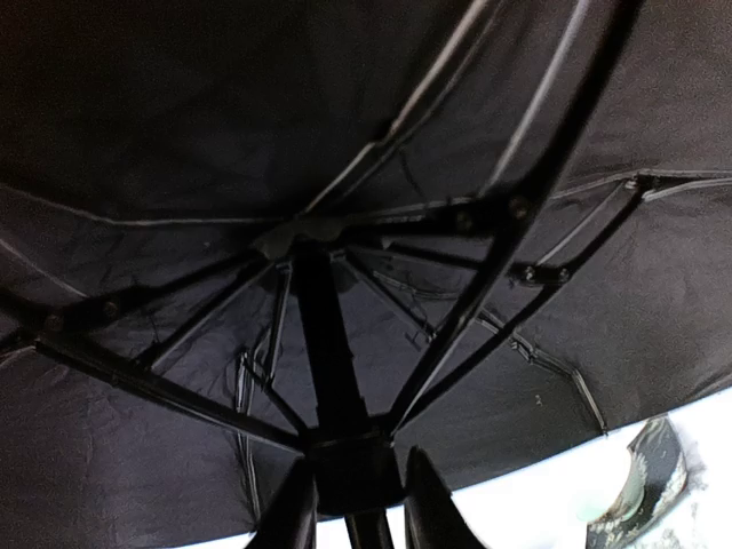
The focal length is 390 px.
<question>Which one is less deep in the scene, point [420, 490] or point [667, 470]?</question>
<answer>point [420, 490]</answer>
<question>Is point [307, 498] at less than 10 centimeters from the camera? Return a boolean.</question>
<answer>true</answer>
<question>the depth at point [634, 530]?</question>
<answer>34.5 centimeters</answer>
